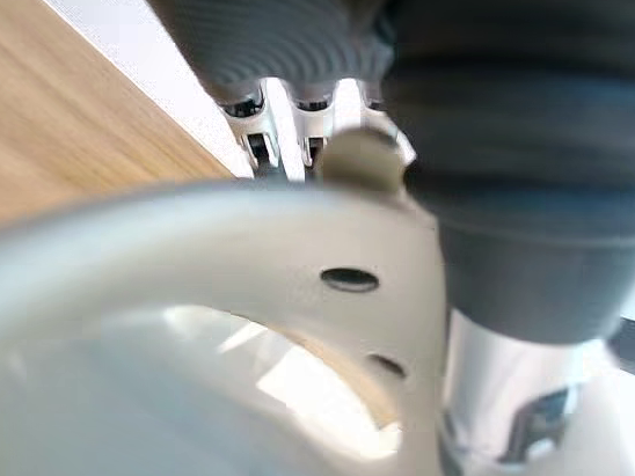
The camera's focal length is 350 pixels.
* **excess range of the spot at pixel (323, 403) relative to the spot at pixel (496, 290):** 2.6 inches
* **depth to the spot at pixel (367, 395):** 5.2 inches
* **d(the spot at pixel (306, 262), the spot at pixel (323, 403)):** 2.5 inches
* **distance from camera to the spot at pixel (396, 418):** 5.3 inches
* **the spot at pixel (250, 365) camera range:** 4.6 inches
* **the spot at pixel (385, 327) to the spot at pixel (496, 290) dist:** 2.0 inches
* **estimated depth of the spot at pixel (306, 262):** 3.8 inches
